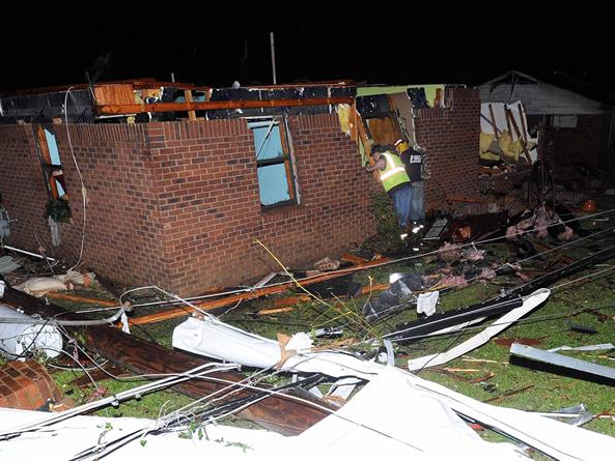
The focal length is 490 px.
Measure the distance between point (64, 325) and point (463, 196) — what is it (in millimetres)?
9643

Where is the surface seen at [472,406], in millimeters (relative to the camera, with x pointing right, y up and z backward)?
(1214, -1302, -3674)

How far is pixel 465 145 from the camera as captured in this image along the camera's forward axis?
12.0m

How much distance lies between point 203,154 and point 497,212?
6.74 meters

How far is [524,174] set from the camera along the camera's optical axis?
14242 millimetres

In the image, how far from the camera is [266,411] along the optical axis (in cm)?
401

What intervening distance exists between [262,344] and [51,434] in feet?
5.98

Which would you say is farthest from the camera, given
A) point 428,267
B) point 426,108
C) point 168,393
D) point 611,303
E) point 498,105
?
point 498,105

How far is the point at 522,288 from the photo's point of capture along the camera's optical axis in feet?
18.7

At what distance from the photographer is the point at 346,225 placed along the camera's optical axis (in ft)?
31.0

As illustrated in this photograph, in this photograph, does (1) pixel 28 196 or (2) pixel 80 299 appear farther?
(1) pixel 28 196

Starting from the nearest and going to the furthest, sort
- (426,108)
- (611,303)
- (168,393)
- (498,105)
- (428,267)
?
(168,393) → (611,303) → (428,267) → (426,108) → (498,105)

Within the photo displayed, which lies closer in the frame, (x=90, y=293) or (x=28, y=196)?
(x=90, y=293)

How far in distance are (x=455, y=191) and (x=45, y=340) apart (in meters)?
9.62

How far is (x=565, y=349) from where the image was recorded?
5567 mm

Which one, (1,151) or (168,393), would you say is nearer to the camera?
(168,393)

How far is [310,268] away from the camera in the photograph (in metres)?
8.67

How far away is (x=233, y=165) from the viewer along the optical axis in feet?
24.8

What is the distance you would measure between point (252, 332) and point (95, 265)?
369 centimetres

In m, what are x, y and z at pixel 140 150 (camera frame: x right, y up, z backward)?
(-2.32, 1.11, -6.66)

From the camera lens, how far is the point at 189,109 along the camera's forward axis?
6929 mm

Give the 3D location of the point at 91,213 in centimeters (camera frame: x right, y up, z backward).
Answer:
(-363, 28, -802)

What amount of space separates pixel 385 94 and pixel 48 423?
855 cm
